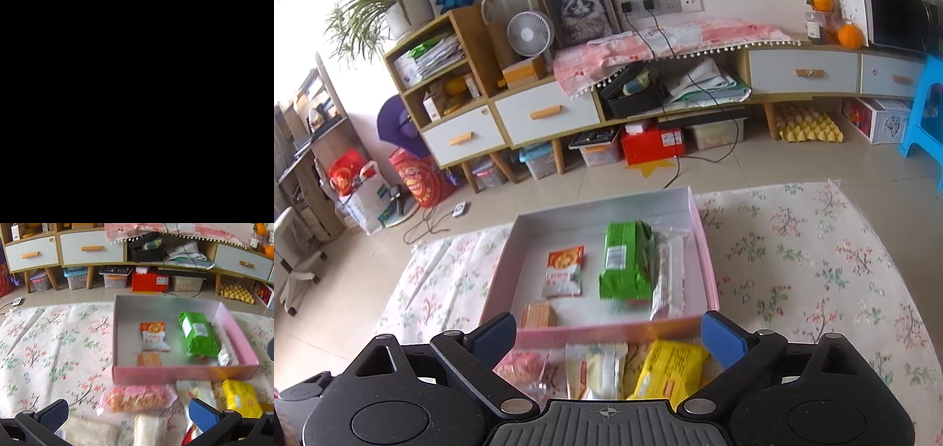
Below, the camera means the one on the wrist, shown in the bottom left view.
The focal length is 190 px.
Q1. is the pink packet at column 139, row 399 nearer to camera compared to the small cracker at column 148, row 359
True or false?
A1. true

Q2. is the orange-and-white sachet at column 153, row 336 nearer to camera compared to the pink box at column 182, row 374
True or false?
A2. false

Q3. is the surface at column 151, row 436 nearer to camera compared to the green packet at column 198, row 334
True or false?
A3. true

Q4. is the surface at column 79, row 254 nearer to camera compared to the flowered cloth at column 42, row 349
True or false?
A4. false

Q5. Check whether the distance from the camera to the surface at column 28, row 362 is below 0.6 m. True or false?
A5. true

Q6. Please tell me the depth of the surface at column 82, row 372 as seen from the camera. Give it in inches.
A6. About 11.3 in from the camera.

